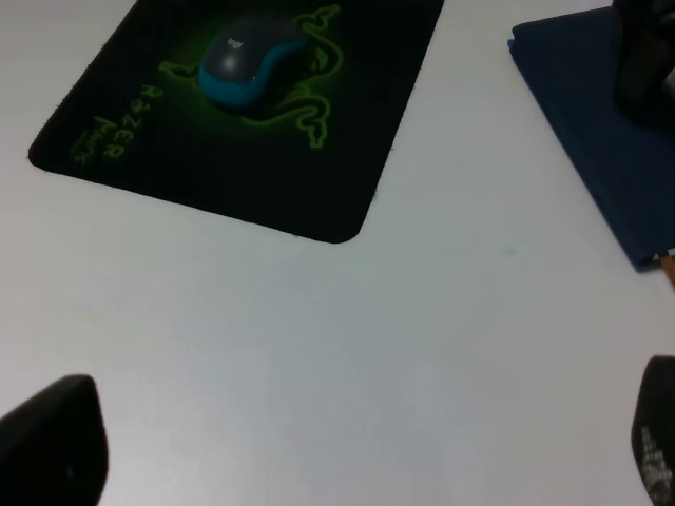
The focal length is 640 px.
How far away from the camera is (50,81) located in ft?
1.630

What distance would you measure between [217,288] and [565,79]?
0.283 m

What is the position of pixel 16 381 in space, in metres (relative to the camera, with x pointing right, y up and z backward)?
(-0.188, -0.071, -0.371)

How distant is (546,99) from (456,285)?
6.32 inches

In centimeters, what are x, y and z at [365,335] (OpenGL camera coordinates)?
(1.3, -4.6, -37.5)

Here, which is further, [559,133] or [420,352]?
[559,133]

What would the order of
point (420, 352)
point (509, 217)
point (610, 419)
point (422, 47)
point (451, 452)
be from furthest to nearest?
point (422, 47)
point (509, 217)
point (420, 352)
point (451, 452)
point (610, 419)

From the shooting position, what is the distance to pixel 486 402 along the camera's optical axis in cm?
35.2

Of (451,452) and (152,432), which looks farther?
(451,452)

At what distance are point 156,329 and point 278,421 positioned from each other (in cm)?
9.5

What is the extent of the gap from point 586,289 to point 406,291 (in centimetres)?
10.7

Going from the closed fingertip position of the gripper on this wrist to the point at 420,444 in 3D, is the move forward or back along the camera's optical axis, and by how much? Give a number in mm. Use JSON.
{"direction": "forward", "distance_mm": 218}

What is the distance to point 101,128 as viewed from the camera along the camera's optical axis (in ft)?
1.534

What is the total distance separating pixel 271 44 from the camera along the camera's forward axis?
18.07 inches

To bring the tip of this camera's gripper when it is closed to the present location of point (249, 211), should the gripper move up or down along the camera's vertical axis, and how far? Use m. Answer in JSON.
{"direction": "up", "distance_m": 0.060}

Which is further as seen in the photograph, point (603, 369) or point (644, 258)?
point (644, 258)

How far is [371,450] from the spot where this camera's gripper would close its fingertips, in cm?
22.9

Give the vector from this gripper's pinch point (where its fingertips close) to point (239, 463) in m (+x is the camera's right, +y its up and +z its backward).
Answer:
(-0.058, -0.079, -0.216)

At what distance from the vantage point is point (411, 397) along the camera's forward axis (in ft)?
1.163

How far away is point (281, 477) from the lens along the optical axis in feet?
1.101

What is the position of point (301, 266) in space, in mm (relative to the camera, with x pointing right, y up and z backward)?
(-27, -6, -401)

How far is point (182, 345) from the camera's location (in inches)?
14.86

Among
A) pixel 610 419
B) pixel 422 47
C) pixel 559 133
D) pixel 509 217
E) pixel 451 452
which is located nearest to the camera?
pixel 610 419

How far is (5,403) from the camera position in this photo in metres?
0.365

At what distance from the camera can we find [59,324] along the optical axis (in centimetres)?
38.9

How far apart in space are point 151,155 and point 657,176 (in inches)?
13.29

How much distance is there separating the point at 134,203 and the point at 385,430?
225 millimetres
